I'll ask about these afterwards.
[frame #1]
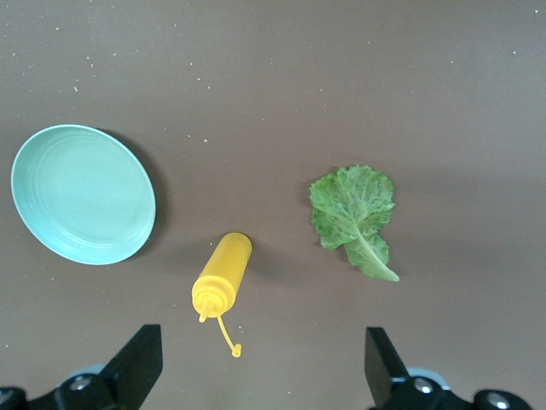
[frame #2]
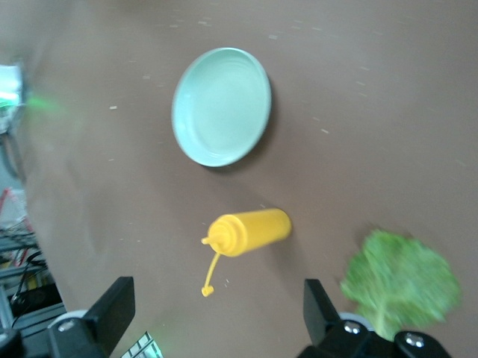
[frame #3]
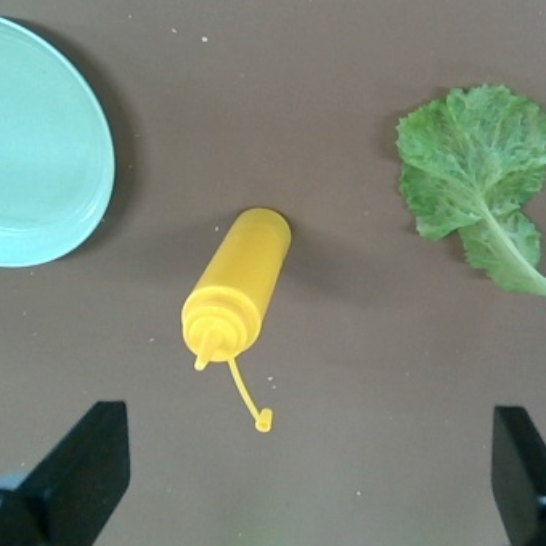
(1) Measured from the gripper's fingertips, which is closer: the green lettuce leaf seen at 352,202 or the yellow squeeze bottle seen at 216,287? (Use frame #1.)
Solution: yellow squeeze bottle
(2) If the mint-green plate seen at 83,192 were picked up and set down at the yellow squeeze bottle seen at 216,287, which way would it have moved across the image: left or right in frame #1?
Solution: right
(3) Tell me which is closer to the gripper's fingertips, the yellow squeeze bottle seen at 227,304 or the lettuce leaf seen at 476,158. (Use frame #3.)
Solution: yellow squeeze bottle
